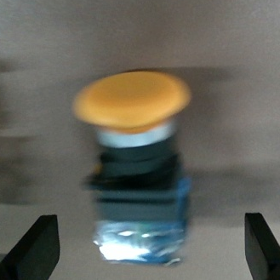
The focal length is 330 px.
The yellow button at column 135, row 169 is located 0.05 metres from the end effector's fingertips.
